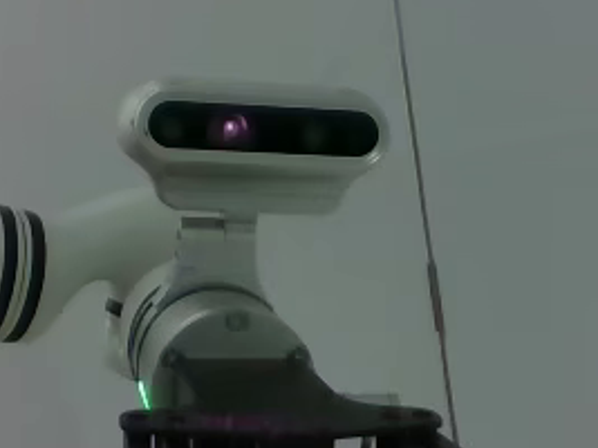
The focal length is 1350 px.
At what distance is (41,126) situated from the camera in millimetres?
808

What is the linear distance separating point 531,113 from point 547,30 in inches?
1.92

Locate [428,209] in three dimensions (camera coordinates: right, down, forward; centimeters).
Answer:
(7.8, -0.9, 81.7)

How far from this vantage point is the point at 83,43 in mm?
803

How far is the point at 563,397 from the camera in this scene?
2.721 ft

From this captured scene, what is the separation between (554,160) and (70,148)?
0.288 metres

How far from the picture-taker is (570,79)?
80.8 cm

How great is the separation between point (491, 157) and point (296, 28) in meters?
0.139

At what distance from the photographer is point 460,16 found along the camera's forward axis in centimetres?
80.4

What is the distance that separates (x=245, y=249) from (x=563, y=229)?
32.1 cm

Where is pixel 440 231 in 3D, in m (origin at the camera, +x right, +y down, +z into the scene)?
(0.085, 0.005, 0.818)

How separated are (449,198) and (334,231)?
0.072 metres

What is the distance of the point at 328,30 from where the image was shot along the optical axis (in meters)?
0.802

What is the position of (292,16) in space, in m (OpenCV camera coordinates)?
(-0.004, -0.121, 0.802)

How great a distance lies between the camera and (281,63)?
0.805 meters

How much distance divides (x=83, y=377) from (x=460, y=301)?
0.770 ft

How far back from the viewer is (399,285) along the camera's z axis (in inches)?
32.30

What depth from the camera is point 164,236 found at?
59.7cm
